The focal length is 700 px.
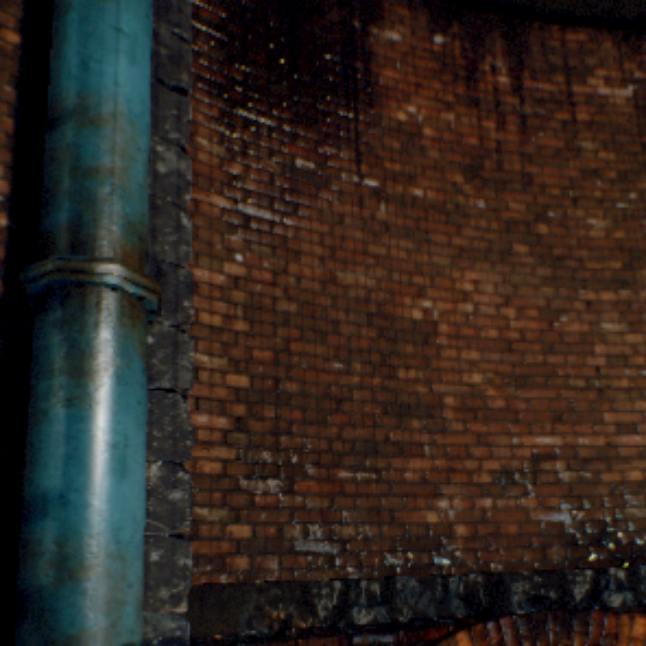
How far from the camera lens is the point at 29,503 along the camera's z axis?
302 cm

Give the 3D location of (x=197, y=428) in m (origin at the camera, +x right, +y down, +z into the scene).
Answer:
(-0.71, 0.64, 4.05)

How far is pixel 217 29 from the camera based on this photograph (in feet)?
17.2

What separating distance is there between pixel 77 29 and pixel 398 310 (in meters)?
2.48

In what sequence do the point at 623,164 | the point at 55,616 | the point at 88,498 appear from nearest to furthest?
the point at 55,616 → the point at 88,498 → the point at 623,164

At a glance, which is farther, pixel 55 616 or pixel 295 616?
pixel 295 616

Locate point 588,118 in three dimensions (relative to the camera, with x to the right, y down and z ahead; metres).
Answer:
(2.30, -1.69, 6.17)

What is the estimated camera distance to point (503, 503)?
4679 millimetres

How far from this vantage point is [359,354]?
4773mm

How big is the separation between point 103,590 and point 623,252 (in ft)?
15.5

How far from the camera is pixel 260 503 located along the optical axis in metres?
4.07

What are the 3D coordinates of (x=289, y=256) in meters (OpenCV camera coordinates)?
(-0.20, -0.40, 4.83)

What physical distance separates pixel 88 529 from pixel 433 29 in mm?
4974

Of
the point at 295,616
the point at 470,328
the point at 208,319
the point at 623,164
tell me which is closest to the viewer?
the point at 295,616

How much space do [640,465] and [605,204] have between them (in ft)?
7.27

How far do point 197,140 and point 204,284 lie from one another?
99 centimetres

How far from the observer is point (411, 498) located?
4.49 m

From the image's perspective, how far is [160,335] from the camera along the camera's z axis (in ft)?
12.9

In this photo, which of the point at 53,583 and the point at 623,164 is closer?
the point at 53,583

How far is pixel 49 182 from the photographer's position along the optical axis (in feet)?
12.0

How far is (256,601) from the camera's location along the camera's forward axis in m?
3.73

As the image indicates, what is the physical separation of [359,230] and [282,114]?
0.95m

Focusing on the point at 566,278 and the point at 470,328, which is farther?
the point at 566,278
